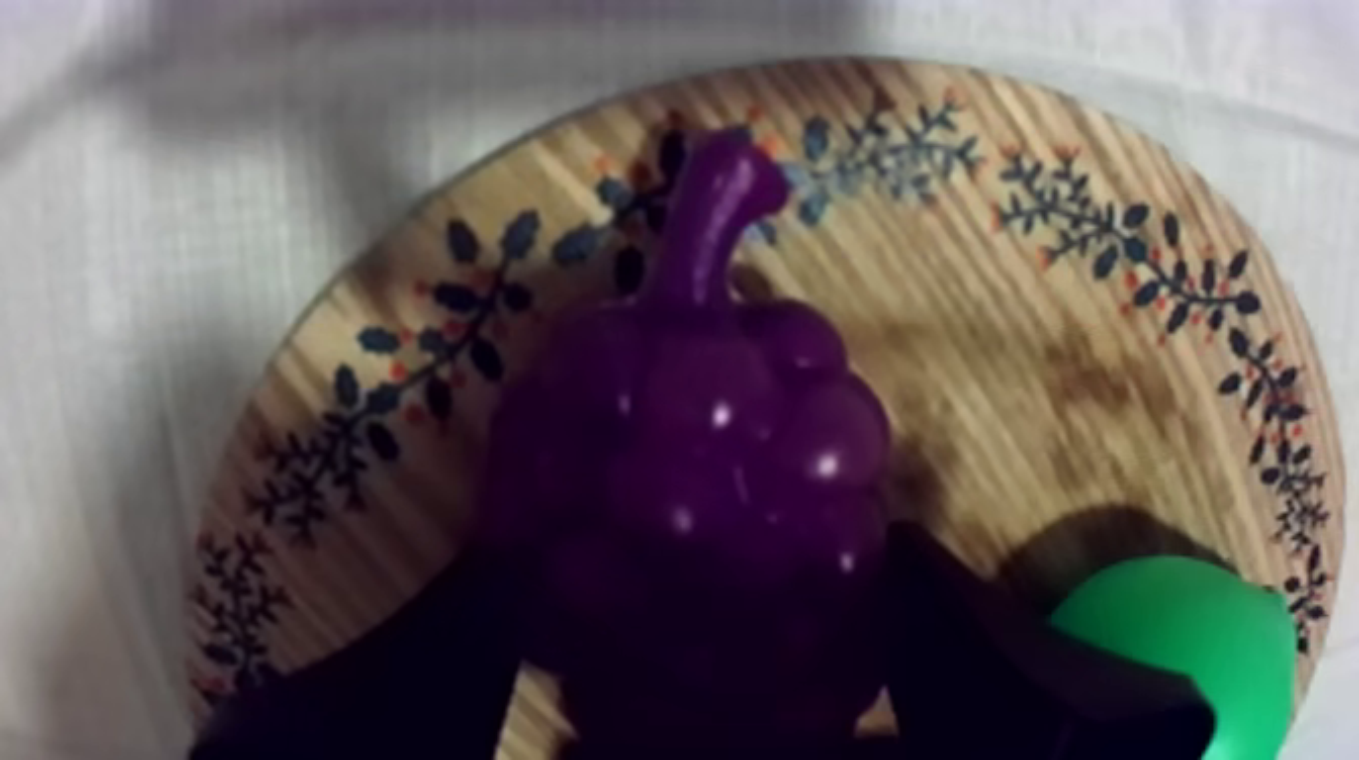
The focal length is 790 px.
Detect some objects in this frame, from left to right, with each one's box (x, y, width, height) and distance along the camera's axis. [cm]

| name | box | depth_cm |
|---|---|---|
| round wooden plate | [190, 61, 1153, 655] | 15.5 |
| green plastic ball | [1052, 556, 244, 204] | 12.7 |

